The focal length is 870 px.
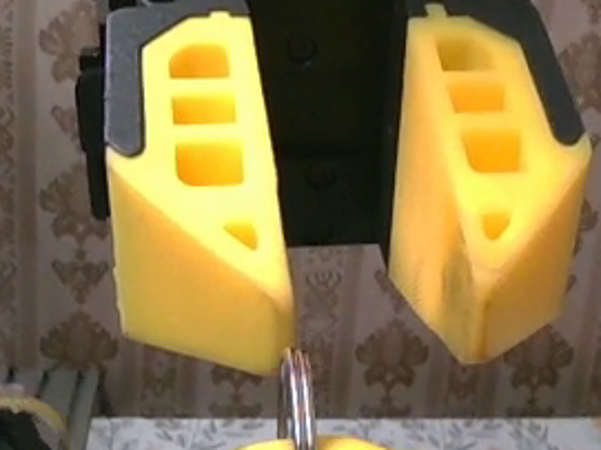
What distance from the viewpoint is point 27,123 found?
697 mm

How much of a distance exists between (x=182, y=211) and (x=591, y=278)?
739mm

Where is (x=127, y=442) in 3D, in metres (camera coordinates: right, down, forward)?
(-0.135, 0.167, 0.686)

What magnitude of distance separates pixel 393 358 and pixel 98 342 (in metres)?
0.267

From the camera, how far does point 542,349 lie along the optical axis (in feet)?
2.713

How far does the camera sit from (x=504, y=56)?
155mm

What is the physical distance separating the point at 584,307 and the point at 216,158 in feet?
2.425

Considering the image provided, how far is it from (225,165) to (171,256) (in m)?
0.018

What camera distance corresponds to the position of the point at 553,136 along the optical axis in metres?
0.142

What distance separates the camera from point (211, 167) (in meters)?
0.137

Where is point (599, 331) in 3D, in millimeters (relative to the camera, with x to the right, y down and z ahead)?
(282, 99, 827)

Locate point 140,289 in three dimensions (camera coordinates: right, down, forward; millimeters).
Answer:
(-25, 10, 136)

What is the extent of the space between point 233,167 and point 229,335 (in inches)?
1.07

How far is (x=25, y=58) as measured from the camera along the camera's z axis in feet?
2.231

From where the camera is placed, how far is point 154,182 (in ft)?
0.425

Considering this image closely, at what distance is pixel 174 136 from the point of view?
0.448 ft

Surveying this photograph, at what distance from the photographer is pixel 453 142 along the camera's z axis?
13.9 centimetres

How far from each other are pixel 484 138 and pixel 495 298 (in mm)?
31
